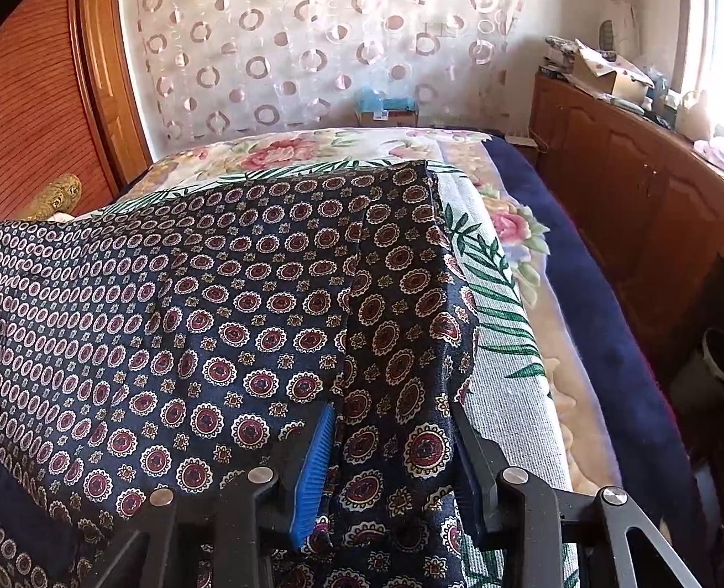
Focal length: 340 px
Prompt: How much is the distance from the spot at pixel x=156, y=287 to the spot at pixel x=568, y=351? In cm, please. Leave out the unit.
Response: 52.1

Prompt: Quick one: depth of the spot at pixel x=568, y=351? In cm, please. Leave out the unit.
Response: 44.6

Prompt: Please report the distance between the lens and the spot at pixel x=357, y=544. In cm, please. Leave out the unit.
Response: 9.0

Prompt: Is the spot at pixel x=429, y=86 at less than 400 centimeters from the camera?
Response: Yes.

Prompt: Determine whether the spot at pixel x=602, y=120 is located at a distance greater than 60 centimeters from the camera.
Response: Yes.

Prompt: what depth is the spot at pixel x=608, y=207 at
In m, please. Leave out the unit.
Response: 1.060

